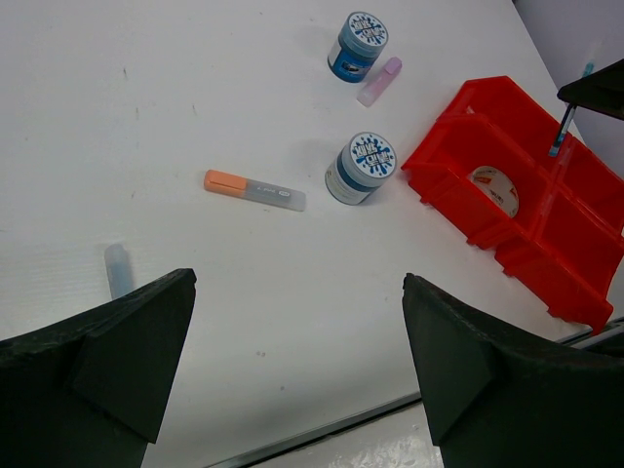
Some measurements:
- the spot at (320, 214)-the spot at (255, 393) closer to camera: spot at (255, 393)
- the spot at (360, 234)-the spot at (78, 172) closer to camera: spot at (78, 172)
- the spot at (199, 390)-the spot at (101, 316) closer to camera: spot at (101, 316)
